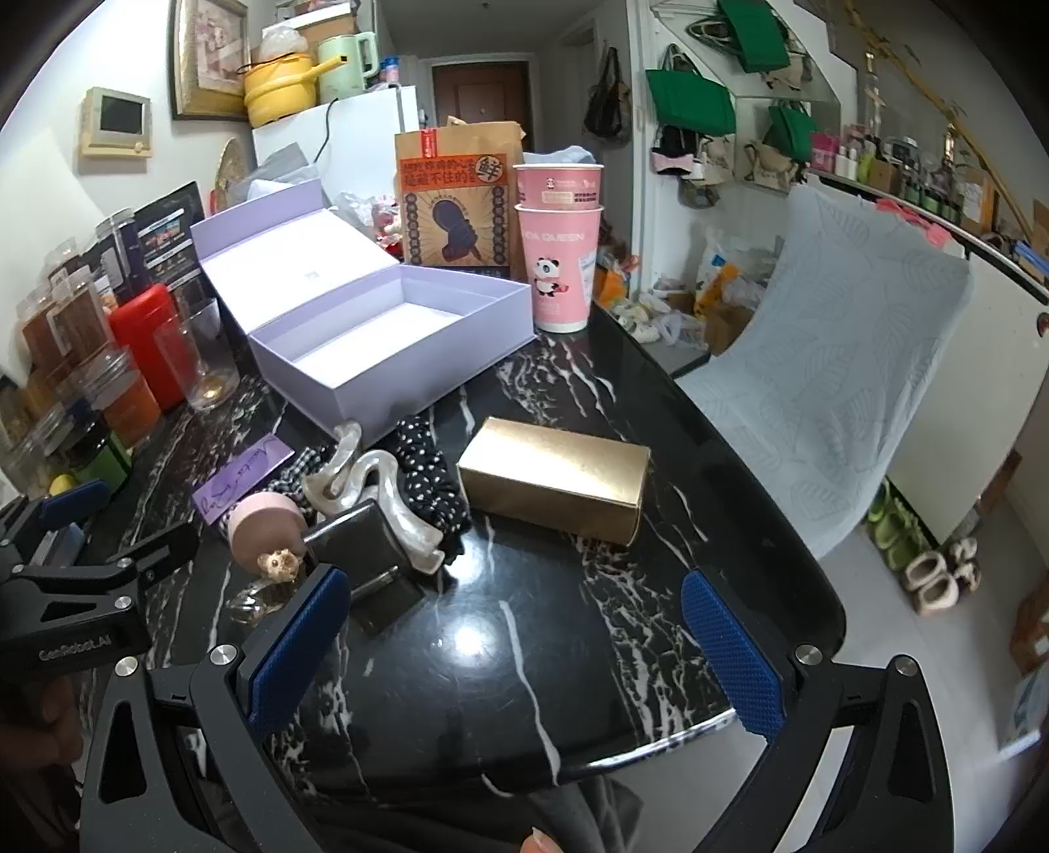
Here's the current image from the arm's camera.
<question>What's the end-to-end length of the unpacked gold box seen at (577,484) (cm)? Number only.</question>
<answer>9.8</answer>
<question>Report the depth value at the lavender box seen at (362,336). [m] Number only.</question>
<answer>0.434</answer>
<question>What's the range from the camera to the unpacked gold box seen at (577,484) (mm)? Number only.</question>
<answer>200</answer>
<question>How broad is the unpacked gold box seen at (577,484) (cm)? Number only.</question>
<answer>5.4</answer>
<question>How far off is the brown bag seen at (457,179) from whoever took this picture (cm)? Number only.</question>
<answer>38.6</answer>
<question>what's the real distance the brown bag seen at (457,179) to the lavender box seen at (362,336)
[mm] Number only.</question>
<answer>215</answer>
